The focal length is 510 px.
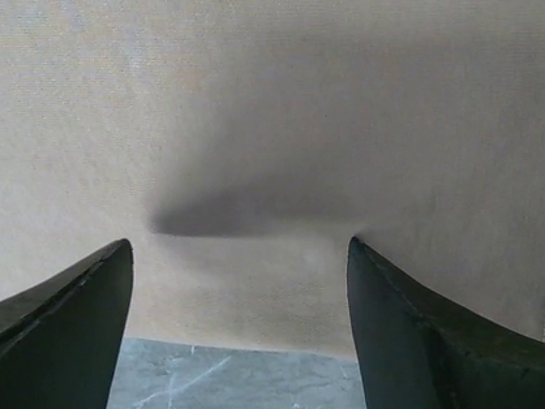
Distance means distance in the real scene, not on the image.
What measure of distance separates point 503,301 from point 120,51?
0.420ft

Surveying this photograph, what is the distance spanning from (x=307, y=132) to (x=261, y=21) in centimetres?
3.0

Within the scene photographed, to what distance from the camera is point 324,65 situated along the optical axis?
0.120 m

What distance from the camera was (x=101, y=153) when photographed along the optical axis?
149mm

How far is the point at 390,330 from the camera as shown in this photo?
0.326 ft

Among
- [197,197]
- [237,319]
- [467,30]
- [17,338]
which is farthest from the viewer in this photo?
[237,319]

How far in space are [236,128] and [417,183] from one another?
0.162 feet

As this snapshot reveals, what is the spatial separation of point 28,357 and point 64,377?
0.057 ft

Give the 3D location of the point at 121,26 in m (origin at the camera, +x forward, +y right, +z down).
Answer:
(0.124, -0.037, -0.044)

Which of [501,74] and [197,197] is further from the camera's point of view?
[197,197]

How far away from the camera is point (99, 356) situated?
0.384 feet

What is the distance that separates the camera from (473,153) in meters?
0.126

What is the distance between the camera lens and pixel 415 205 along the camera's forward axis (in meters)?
0.138

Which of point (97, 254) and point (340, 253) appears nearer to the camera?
point (97, 254)

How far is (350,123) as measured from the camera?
12.7 cm

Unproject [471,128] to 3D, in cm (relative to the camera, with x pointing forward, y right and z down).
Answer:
(12.2, 4.7, -1.8)

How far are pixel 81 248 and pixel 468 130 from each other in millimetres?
129

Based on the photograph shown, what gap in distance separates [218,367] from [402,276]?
0.113 m

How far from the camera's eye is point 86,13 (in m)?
0.123

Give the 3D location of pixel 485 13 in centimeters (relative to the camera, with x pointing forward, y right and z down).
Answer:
(10.6, 4.4, -4.0)

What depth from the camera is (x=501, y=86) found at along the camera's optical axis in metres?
0.115

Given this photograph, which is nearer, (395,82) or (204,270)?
(395,82)

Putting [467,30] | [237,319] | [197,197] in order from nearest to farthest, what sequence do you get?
[467,30] < [197,197] < [237,319]
